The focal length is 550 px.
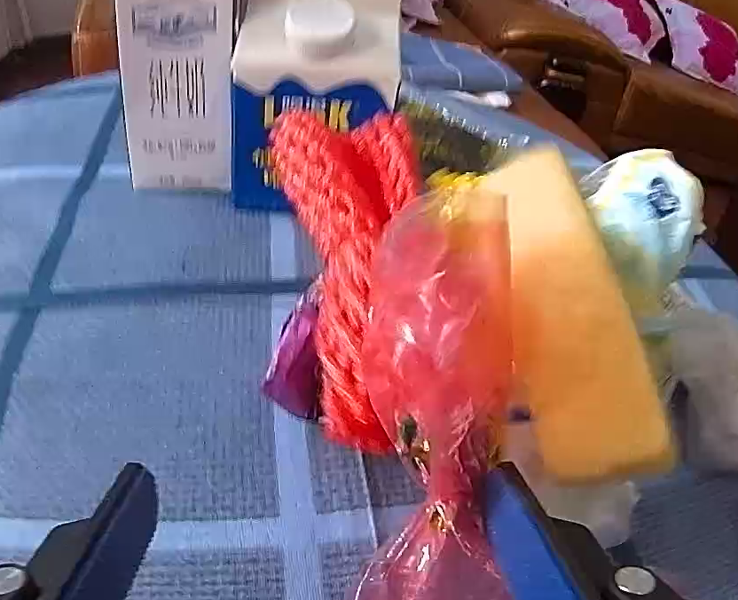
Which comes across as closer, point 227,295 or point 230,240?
point 227,295

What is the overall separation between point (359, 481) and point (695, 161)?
7.101 ft

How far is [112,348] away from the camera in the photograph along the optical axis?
0.18 m

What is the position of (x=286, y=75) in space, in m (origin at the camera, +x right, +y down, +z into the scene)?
(-0.033, -0.095, 0.216)

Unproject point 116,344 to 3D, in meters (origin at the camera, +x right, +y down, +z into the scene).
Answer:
(-0.093, 0.016, 0.187)

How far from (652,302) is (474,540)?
0.09m

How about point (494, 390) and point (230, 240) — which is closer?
point (494, 390)

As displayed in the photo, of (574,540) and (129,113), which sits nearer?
(574,540)

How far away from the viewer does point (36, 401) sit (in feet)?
0.53

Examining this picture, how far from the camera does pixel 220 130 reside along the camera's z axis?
242 millimetres

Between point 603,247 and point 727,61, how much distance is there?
2484 mm

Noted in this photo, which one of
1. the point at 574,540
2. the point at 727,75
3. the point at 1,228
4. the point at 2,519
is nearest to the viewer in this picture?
the point at 574,540

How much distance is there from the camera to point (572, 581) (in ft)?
0.23

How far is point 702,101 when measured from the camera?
163.6cm

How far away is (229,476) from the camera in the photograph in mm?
157

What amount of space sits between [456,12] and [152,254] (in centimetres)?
193.3

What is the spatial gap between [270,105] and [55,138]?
0.532 feet

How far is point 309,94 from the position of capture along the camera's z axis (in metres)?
0.22

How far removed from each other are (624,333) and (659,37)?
236.3 cm

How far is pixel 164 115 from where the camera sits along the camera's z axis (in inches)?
9.27

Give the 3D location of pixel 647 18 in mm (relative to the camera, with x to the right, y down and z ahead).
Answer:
(1133, -1131, 1780)

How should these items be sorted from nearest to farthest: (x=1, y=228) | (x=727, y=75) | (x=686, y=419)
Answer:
1. (x=686, y=419)
2. (x=1, y=228)
3. (x=727, y=75)

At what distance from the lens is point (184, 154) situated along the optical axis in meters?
0.25
